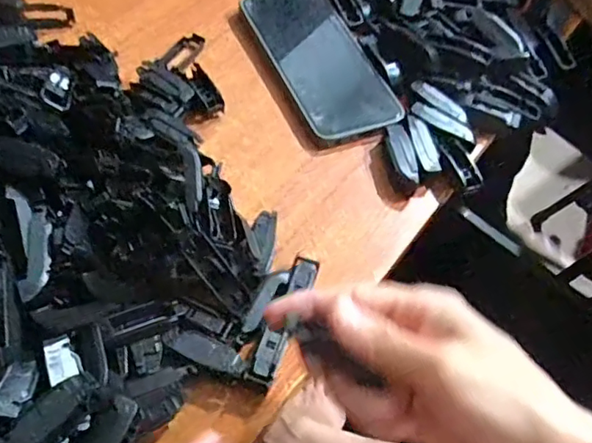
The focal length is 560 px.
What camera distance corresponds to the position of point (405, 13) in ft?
1.633

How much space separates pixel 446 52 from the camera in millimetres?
461

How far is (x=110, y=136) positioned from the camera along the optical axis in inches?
13.73

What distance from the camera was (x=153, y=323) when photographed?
29.7 cm

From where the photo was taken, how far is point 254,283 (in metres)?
0.331

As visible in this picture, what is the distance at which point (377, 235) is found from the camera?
1.256 feet

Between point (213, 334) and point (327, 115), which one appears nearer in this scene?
point (213, 334)

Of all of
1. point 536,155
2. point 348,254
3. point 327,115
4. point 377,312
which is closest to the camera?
point 377,312

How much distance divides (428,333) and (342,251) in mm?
141

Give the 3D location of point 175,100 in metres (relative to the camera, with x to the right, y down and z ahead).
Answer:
(-0.087, -0.087, 0.408)

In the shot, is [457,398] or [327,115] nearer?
[457,398]

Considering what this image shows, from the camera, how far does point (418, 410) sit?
0.743ft

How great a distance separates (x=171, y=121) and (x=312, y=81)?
0.382 ft

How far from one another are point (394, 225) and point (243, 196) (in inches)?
4.18

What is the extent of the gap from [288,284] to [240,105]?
0.163 meters

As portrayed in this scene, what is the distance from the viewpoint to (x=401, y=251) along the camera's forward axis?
37.7 centimetres

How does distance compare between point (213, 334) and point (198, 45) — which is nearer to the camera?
point (213, 334)

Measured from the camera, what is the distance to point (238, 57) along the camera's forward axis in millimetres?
462

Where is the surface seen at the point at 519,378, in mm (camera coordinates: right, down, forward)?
(89, 63, 222)

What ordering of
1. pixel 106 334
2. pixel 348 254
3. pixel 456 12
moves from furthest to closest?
1. pixel 456 12
2. pixel 348 254
3. pixel 106 334

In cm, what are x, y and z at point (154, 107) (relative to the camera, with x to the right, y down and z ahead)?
(-10.0, -8.0, 40.0)

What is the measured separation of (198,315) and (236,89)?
200mm

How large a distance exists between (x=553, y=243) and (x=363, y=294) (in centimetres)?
101.8
